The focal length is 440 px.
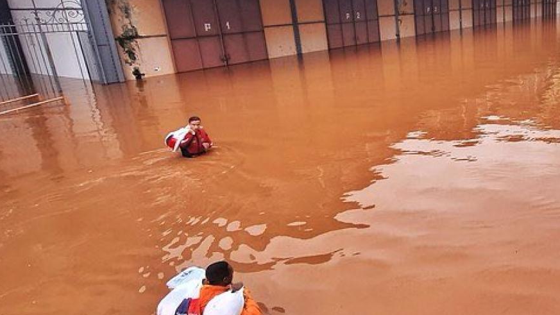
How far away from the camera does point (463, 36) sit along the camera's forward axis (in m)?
21.9

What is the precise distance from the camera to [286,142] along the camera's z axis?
598 centimetres

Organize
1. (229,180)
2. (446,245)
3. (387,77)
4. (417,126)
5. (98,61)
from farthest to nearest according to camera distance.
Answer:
(98,61) > (387,77) > (417,126) > (229,180) > (446,245)

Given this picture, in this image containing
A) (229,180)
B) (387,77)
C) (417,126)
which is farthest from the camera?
(387,77)

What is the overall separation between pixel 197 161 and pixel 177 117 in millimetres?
3048

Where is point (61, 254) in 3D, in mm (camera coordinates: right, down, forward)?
(-1757, 780, 3550)

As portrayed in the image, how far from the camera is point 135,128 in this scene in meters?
7.68

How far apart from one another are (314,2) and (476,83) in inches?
452

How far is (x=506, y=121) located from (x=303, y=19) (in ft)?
45.8

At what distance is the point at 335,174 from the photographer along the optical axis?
466cm

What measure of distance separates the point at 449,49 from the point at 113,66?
12192 mm

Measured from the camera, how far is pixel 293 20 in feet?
60.5

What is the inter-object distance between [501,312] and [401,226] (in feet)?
3.57

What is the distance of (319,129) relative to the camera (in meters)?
6.46

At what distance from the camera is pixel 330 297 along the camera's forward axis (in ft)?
9.08

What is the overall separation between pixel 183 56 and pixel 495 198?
13.2m

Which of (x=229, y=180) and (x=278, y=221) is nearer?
(x=278, y=221)

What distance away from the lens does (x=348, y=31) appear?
68.4 ft

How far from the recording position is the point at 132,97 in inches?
432

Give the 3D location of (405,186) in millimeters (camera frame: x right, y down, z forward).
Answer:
(1211, 279, 4211)

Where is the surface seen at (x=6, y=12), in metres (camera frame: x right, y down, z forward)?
(-10.14, -5.38, 16.27)

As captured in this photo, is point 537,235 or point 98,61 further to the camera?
point 98,61

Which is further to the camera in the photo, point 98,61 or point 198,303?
point 98,61
